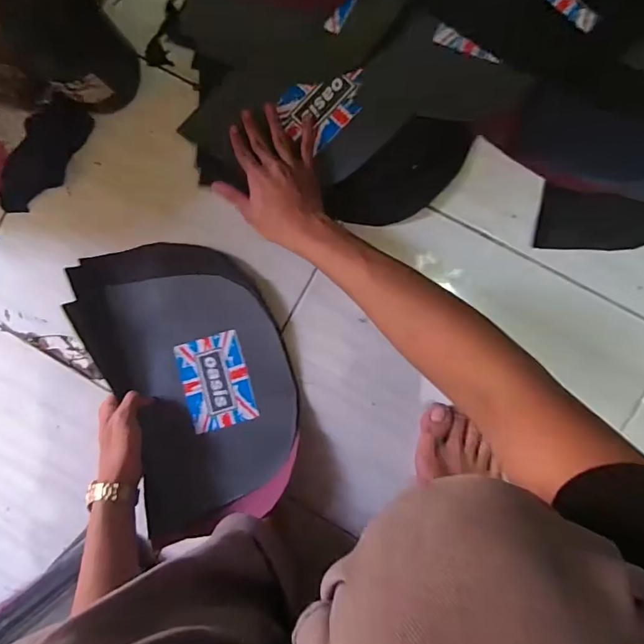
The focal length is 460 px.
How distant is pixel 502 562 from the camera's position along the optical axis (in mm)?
171

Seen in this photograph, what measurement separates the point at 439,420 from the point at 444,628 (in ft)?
1.356

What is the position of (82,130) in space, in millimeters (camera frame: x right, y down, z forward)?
(-310, -248, 540)

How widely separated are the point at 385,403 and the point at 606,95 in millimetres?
448

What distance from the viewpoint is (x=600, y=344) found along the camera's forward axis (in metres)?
0.577

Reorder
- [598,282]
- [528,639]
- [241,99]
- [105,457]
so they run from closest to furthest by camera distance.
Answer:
1. [528,639]
2. [105,457]
3. [241,99]
4. [598,282]

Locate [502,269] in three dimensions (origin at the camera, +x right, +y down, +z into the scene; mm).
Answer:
(202, -64, 571)

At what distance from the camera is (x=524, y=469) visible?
11.96 inches

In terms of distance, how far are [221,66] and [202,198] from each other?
0.160 metres

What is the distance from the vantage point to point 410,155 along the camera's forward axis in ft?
1.824

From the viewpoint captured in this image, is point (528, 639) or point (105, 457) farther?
point (105, 457)

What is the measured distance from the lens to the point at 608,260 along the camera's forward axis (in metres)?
0.598

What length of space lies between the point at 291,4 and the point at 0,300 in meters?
0.532

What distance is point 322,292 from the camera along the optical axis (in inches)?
22.91

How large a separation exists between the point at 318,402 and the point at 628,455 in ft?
1.111

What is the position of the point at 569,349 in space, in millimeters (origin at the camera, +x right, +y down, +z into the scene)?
(274, 28, 577)

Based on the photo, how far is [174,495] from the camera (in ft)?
1.826

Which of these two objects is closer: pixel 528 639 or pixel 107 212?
pixel 528 639

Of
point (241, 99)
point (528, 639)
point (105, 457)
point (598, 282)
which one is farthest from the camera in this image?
point (598, 282)

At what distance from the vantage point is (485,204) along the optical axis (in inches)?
22.26

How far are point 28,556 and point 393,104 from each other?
0.766m

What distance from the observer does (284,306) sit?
1.852 ft
